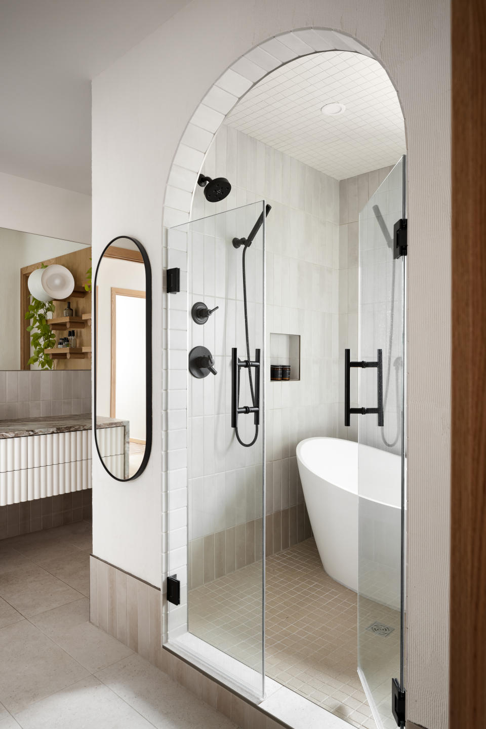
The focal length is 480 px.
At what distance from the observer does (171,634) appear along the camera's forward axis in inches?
79.7

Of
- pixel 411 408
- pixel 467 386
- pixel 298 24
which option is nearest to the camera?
pixel 467 386

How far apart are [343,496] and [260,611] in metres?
1.02

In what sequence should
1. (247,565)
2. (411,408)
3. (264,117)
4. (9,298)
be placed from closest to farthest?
(411,408), (247,565), (264,117), (9,298)

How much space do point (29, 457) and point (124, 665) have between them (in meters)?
1.36

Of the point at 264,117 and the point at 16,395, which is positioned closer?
the point at 264,117

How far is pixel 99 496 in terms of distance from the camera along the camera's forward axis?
237cm

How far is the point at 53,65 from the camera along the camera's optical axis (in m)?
2.26

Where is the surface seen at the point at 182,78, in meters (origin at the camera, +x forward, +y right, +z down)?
(1.93, -0.24, -1.14)

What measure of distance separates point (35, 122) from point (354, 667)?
3.28 m

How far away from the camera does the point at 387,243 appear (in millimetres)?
1608

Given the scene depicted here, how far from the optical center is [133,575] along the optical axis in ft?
7.07

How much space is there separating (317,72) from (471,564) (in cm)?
251

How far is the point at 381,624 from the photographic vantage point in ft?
5.24

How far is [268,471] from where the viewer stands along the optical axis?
3283mm

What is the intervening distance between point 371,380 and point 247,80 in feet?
4.03

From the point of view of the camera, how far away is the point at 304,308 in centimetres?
356

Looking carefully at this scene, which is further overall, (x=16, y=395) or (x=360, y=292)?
(x=16, y=395)

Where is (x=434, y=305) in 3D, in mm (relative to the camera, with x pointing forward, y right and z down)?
(1168, 463, -143)

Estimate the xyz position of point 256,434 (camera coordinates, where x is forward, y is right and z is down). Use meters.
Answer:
(1.78, 0.05, 0.26)

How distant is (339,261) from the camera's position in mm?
3869

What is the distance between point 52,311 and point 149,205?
2073mm

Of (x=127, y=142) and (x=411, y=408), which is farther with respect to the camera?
(x=127, y=142)
